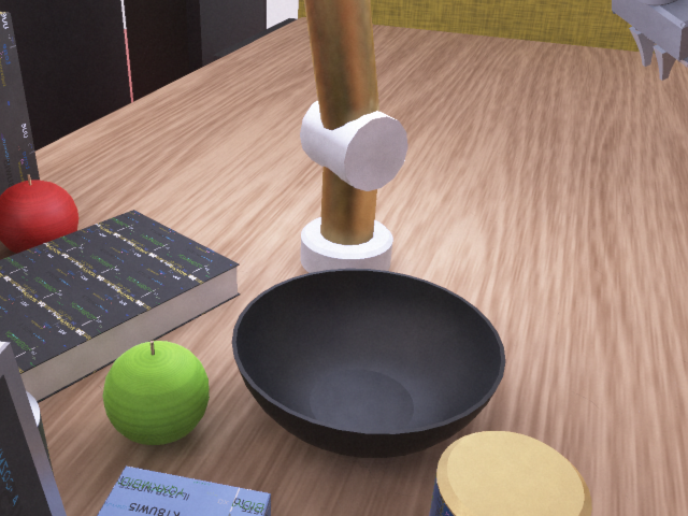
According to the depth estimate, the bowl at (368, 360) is 22.1 inches from the camera.
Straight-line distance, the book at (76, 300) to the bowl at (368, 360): 9.6 inches.
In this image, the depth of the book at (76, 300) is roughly 22.2 inches.
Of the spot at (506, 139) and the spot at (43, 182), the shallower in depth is the spot at (43, 182).
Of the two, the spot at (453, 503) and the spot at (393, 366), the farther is the spot at (393, 366).
